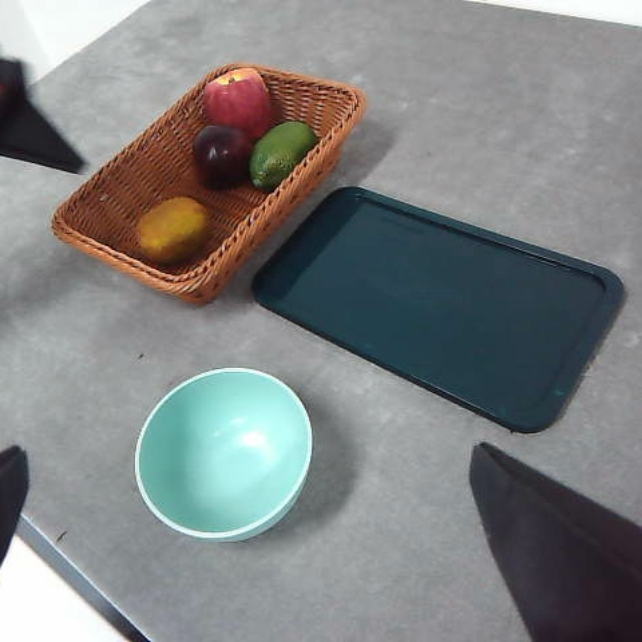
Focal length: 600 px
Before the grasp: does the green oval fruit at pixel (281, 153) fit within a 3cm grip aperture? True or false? False
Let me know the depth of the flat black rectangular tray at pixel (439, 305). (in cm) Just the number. 49.0
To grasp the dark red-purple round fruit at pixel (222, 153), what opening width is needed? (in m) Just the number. 0.053
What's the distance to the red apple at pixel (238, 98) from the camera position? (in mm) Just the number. 603
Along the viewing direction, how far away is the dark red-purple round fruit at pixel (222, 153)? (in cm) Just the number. 57.5
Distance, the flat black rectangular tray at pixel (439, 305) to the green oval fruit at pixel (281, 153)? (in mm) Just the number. 203
